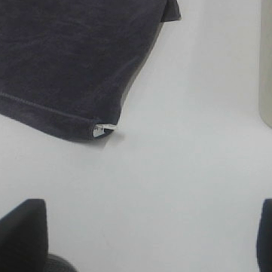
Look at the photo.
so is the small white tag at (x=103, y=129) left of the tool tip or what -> yes
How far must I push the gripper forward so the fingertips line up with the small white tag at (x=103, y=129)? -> around 29.4 cm
